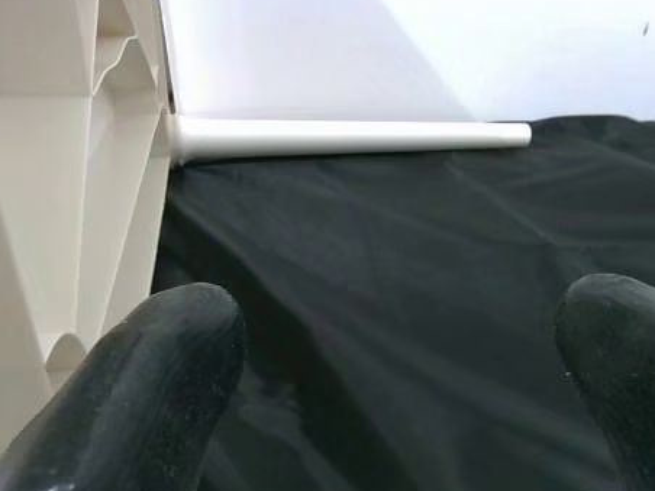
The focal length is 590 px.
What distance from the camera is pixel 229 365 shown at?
0.091 meters

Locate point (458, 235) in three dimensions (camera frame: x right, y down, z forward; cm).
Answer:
(11.2, -0.8, 49.9)

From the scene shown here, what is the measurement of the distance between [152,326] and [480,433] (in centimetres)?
24.8

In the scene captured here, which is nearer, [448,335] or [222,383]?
[222,383]

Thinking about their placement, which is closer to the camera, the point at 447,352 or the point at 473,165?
the point at 447,352

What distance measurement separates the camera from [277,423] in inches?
11.90

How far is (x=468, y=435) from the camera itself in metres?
0.288

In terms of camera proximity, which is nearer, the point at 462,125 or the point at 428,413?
the point at 428,413

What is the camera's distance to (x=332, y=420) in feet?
0.992

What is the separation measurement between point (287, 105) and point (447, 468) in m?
0.429

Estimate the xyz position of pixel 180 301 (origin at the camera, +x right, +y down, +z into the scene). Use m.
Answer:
(-0.021, 0.008, 0.086)

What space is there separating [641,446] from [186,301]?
2.55 inches

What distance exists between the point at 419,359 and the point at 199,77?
380mm

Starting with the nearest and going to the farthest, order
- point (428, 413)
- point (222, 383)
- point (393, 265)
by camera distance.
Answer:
point (222, 383)
point (428, 413)
point (393, 265)

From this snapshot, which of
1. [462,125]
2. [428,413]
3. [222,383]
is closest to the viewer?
[222,383]

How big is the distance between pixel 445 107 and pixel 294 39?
0.175m

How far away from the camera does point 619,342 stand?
0.262ft

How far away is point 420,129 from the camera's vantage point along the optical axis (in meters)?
0.631

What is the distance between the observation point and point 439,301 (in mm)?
404

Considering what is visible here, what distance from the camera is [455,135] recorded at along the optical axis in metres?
0.641

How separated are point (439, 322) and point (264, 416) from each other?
13.5 centimetres

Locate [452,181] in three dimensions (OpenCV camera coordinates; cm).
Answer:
(12.5, -6.3, 58.5)

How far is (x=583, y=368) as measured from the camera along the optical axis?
9.1 cm
